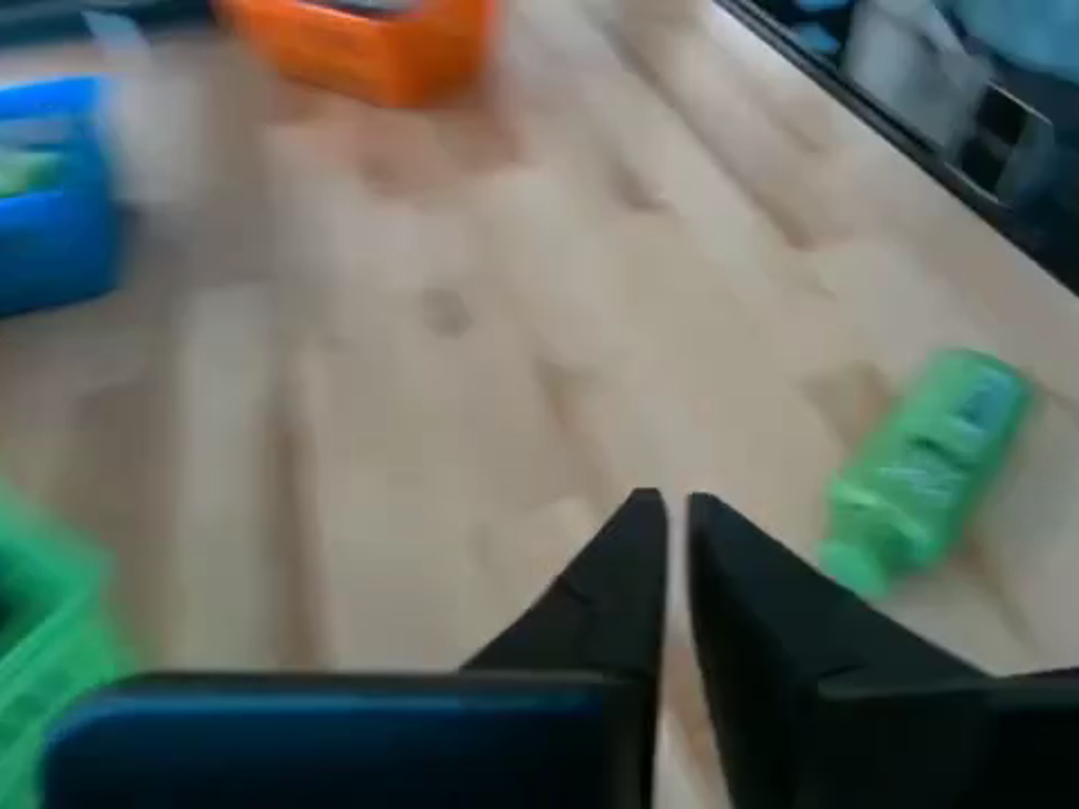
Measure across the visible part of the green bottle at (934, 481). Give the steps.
Real size ≈ 3.8 cm
Endpoints: (873, 434), (972, 511)
Size in pixels = √((972 − 873)² + (511 − 434)²) = 125 px
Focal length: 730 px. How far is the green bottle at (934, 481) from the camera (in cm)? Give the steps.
Distance = focal length × real size / size in pixels = 730 × 3.8 / 125 = 22.2 cm
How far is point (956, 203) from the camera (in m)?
0.363
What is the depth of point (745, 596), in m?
0.072
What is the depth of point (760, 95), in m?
0.450
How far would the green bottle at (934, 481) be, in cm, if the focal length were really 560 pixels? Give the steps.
Distance = focal length × real size / size in pixels = 560 × 3.8 / 125 = 17.0 cm
